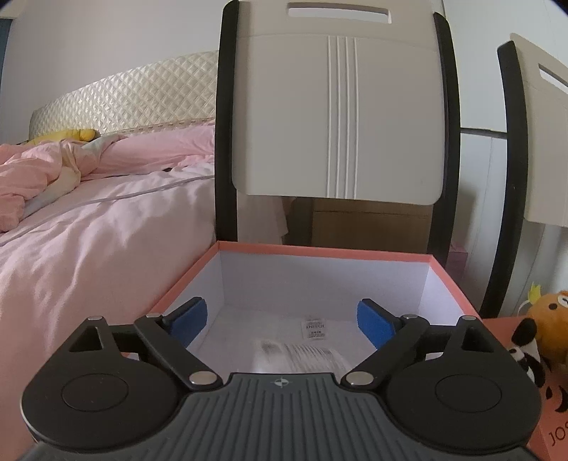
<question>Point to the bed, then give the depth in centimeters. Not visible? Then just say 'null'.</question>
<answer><88, 220>, 27.1 centimeters</answer>
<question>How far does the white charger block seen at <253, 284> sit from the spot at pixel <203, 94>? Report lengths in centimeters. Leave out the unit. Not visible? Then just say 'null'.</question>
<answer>null</answer>
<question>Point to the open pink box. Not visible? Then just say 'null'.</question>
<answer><319, 253></answer>
